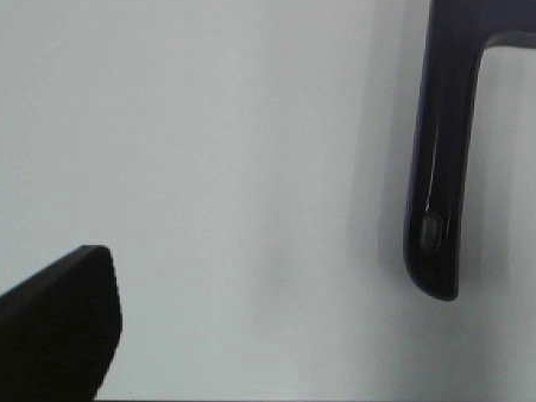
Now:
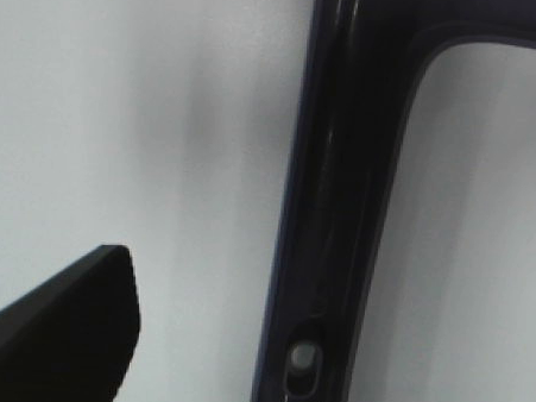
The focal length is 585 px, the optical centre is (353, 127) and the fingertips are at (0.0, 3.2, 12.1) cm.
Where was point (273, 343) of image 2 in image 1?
[414, 216]
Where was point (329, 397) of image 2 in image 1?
[449, 246]
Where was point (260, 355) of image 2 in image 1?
[406, 222]
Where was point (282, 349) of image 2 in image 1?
[418, 219]
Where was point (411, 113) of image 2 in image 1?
[477, 86]
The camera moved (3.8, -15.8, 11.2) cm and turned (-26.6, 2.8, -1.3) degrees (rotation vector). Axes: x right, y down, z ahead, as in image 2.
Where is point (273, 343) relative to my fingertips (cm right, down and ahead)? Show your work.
Same point in image 1: (414, 216)
Lens distortion: small
With the camera's turn undone = (414, 216) rotated by (26.6, -2.8, 1.3) degrees = (388, -61)
Parallax in y = -61 − 343 = -404 px
Pixels from centre = -61 − 127 = -188 px
Depth = (focal length × move down − pixels from centre × move ahead) / parallax = (585 × (-15.8) − (-188) × 11.2) / (-404) = (-9243 − (-2105.6)) / (-404) = -7137.4 / (-404) = 17.7 cm
Right of the camera = (x − centre x) × depth / focal length = (273 − 353) × 17.7 / 585 = -2.4 cm
Down from the camera = (y − centre y) × depth / focal length = (343 − 127) × 17.7 / 585 = 6.5 cm
From the fingertips = (right, down, depth) − fingertips = (-2.4, 6.5, 17.7) − (0.0, 3.2, 12.1) = (-2.4, 3.3, 5.6) cm
Is that point where the fingertips would close? no
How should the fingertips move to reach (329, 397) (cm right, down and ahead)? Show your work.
Same point in image 1: (449, 246)
Lens distortion: small
With the camera's turn undone = (449, 246) rotated by (26.6, -2.8, 1.3) degrees = (421, -29)
Parallax in y = -29 − 397 = -426 px
Pixels from centre = -29 − 127 = -156 px
Depth = (focal length × move down − pixels from centre × move ahead) / parallax = (585 × (-15.8) − (-156) × 11.2) / (-426) = (-9243 − (-1747.2)) / (-426) = -7495.8 / (-426) = 17.6 cm
Right of the camera = (x − centre x) × depth / focal length = (329 − 353) × 17.6 / 585 = -0.7 cm
Down from the camera = (y − centre y) × depth / focal length = (397 − 127) × 17.6 / 585 = 8.1 cm
From the fingertips = (right, down, depth) − fingertips = (-0.7, 8.1, 17.6) − (0.0, 3.2, 12.1) = (-0.7, 4.9, 5.5) cm
Is that point where the fingertips would close? no
